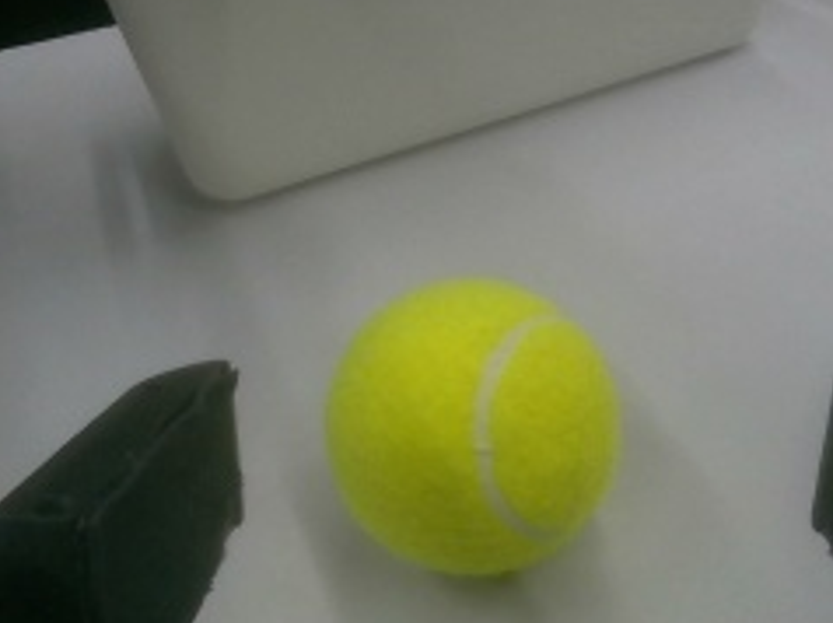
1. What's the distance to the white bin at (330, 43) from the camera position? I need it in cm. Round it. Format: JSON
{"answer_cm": 26}
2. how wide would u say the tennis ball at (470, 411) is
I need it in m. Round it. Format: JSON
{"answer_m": 0.06}
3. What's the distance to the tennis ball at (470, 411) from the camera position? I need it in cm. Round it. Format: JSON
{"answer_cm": 14}
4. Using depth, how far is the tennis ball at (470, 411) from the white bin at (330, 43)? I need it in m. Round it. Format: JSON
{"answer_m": 0.17}
